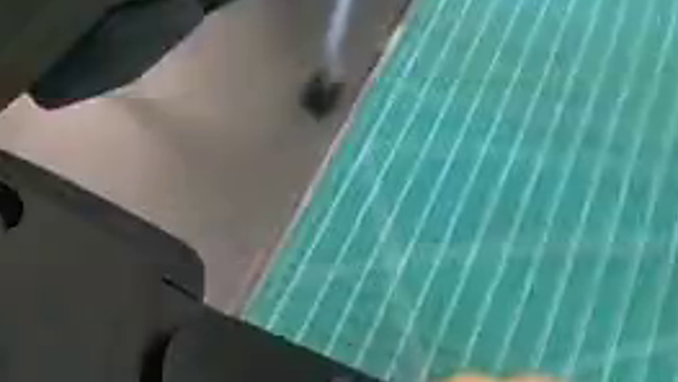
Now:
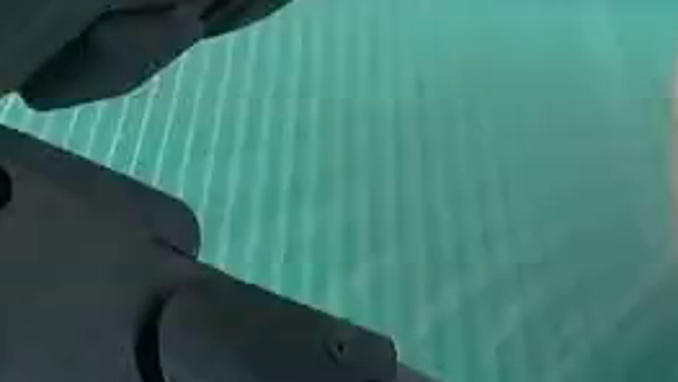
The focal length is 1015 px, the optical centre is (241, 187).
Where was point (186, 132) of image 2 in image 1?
[613, 166]
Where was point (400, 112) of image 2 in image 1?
out of view
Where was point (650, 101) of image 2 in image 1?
out of view
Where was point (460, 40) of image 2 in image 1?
out of view
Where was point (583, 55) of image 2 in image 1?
out of view
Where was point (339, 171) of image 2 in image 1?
out of view
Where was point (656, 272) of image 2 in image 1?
out of view
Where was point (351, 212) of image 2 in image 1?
out of view
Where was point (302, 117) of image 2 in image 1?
out of view
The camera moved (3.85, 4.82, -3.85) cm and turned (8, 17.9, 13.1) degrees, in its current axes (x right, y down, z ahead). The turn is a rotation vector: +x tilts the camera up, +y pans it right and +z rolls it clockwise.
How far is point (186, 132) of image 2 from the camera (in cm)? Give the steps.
Same point in image 1: (613, 166)
Lens distortion: small
Without the rotation = (613, 166) rotated by (-8, -17.9, -13.1) degrees = (285, 261)
Disparity in y = 261 - 132 = 129 px
Pixels from centre = 261 - 187 = 74 px
Depth = (focal length * move down - pixels from centre * move ahead) / disparity = (1015 * 4.82 - 74 * (-3.85)) / 129 = (4892.3 - (-284.9)) / 129 = 5177.2 / 129 = 40.1 cm
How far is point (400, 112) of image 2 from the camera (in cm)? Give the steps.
Same point in image 1: out of view, so can't triangulate
Estimated depth ≈ 41.3 cm
